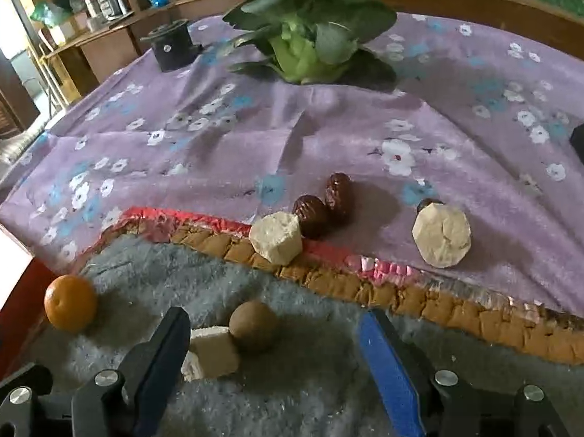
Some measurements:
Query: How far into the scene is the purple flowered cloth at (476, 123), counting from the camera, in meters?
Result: 0.206 m
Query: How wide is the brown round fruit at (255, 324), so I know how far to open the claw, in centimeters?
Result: 2.0 cm
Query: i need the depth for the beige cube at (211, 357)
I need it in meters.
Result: 0.120 m
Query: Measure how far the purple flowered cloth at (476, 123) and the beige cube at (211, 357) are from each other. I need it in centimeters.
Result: 24.9 cm
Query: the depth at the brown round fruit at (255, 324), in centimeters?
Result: 12.4 cm
